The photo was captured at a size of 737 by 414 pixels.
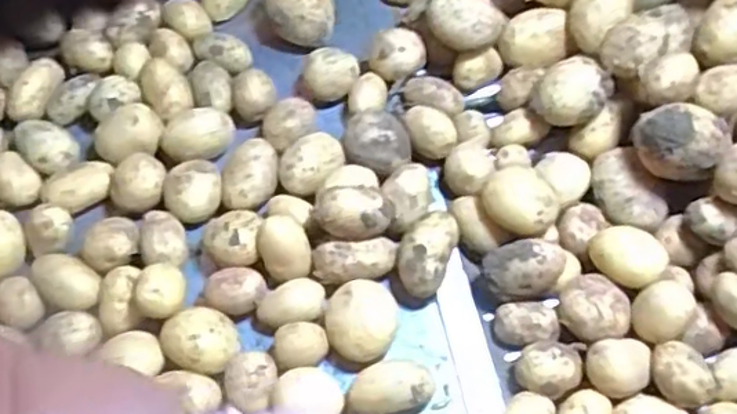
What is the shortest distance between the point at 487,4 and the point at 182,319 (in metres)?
0.333

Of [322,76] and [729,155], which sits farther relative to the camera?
[322,76]

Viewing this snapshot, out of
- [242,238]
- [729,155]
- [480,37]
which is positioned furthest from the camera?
[480,37]

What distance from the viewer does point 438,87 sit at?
0.621 meters

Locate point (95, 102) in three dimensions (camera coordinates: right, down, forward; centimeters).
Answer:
(-22.0, -8.4, 63.7)

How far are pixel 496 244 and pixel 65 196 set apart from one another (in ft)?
1.066

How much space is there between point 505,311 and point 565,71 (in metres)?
0.184

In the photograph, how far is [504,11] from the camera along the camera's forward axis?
2.152 feet

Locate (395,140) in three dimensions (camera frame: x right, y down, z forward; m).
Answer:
(0.020, -0.050, 0.593)

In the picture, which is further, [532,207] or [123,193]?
[123,193]

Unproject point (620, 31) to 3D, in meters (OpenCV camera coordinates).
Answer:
(0.181, -0.126, 0.566)

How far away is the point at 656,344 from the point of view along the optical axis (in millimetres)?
516

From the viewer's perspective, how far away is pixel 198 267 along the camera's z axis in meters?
0.589

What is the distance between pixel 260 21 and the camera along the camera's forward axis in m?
0.752

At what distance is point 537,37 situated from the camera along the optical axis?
2.089 feet

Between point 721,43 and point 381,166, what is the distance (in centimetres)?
25.8

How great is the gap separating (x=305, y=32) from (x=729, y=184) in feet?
1.133

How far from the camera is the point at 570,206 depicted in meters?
0.575

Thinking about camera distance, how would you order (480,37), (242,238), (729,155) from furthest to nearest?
1. (480,37)
2. (242,238)
3. (729,155)

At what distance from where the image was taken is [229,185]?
0.589 m

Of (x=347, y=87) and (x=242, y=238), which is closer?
(x=242, y=238)

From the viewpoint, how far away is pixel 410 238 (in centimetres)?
54.8

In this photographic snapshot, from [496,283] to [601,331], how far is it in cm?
7.5
